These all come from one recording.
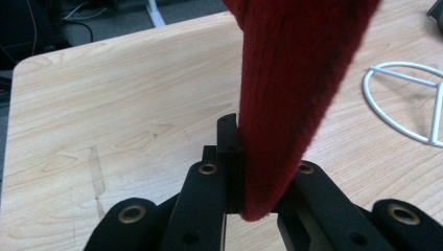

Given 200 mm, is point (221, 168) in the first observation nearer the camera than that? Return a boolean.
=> true
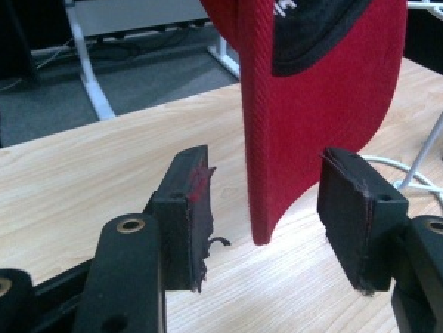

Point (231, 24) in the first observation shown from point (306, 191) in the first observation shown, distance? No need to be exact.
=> 353 mm
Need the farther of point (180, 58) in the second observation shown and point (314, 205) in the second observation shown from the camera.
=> point (180, 58) in the second observation shown
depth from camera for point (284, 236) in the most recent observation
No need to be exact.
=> 306 mm
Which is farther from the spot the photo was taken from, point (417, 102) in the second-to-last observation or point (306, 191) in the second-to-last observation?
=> point (417, 102) in the second-to-last observation
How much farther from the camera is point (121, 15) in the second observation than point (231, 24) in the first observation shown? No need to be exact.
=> 1113 mm
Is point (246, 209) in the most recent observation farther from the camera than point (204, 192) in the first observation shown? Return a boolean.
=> true
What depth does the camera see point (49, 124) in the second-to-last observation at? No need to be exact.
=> 246 mm
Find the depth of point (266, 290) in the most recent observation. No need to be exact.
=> 266 mm
